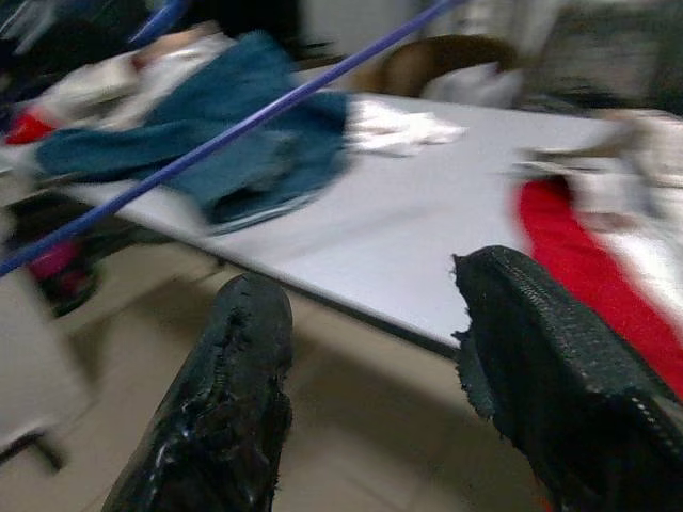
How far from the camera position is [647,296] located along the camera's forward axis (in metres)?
0.29

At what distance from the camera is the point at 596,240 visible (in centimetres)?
37.7

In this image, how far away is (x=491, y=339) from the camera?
82mm

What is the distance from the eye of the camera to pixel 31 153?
56.5 centimetres

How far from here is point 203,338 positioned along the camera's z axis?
0.07m

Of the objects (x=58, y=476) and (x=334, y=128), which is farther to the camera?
(x=58, y=476)

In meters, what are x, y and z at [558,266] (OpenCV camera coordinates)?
(0.170, 0.011, 0.342)

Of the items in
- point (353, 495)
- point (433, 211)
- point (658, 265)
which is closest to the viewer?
point (658, 265)

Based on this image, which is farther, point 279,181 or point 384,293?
point 279,181

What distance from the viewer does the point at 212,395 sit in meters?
0.06

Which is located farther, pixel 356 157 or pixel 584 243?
pixel 356 157

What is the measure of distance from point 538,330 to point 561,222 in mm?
396

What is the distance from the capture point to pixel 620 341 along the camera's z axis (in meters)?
0.06

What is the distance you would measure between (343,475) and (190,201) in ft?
2.44

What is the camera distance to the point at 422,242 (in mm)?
403

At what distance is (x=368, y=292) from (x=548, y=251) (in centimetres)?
16.3

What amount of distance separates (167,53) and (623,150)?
0.63 metres

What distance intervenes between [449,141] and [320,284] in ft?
1.52

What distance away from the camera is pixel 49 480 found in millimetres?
930

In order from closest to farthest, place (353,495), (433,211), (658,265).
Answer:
(658,265), (433,211), (353,495)

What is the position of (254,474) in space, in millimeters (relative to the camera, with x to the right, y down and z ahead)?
(-13, 33, 65)

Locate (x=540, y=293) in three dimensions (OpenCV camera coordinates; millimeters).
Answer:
(33, 7, 72)

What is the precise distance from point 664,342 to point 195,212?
406 mm
